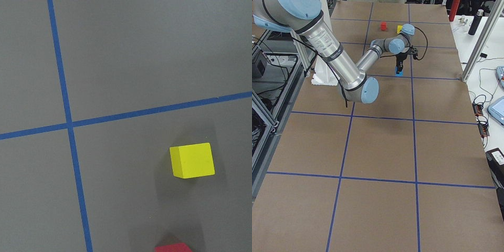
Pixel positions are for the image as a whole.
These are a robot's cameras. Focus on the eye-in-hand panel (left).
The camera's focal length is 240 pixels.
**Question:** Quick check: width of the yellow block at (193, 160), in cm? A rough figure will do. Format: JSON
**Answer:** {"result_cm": 7}

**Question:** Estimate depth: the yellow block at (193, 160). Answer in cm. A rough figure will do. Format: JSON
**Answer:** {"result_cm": 37}

